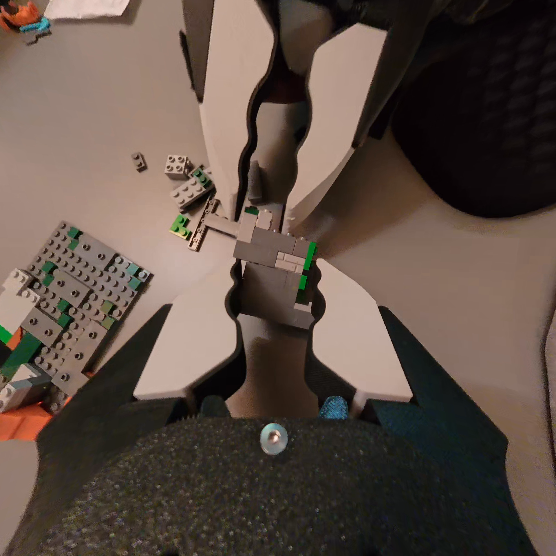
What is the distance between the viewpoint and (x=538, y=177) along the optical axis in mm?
140

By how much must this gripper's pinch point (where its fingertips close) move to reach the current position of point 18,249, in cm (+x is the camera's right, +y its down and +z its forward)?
(-21.7, -1.5, 5.2)

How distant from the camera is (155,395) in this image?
0.06m

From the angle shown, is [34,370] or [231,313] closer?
[231,313]

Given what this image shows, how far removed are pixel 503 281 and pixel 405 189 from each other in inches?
3.38

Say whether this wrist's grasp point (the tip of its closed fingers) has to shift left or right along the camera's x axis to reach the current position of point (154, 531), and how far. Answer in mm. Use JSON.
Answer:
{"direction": "left", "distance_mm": 19}

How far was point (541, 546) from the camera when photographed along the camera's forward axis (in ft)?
0.39

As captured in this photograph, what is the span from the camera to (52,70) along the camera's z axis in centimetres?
23.8

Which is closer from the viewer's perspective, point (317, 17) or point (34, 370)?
point (317, 17)

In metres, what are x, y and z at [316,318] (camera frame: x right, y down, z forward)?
(0.017, 0.018, 0.103)

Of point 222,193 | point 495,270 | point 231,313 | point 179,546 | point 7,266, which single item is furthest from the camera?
point 7,266

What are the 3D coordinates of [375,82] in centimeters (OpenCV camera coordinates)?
(4.1, -8.3, 9.9)

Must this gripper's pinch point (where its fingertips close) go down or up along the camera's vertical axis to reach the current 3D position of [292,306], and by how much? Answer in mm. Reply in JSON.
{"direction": "down", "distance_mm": 25}

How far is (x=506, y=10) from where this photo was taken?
170 millimetres

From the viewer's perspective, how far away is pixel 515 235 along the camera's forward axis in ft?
0.50

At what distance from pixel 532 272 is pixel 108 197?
1.029ft

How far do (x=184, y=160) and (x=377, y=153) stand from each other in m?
0.15

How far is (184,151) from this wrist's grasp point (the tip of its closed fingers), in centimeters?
13.7

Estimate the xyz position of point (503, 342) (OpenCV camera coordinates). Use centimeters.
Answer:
(13.6, 3.9, 14.0)

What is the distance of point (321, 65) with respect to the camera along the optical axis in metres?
0.10

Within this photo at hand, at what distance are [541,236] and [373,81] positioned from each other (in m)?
0.15

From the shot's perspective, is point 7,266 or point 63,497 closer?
point 63,497

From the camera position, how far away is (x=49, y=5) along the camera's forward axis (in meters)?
0.25

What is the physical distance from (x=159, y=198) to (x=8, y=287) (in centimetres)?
13.1

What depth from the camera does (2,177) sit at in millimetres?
215

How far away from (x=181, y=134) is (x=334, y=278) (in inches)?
7.50

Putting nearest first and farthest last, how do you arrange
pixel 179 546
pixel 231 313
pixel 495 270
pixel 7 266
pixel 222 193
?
pixel 179 546 < pixel 231 313 < pixel 222 193 < pixel 495 270 < pixel 7 266
